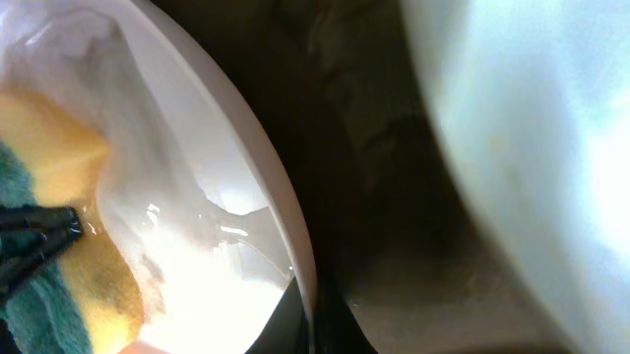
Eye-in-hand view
Of the surface at [321, 240] and the surface at [111, 194], the camera is farther from the surface at [111, 194].
Of the pair the surface at [84, 56] and the surface at [546, 208], the one farther out is the surface at [84, 56].
Ranking the surface at [556, 264] and the surface at [249, 214] by depth, the farther comes out as the surface at [249, 214].
The surface at [249, 214] and the surface at [84, 56] sit about 77 mm from each other.
From the lens, the surface at [302, 238] is about 87 mm away.
The segment joining the surface at [321, 240] and the surface at [546, 208] has a length of 55 mm.
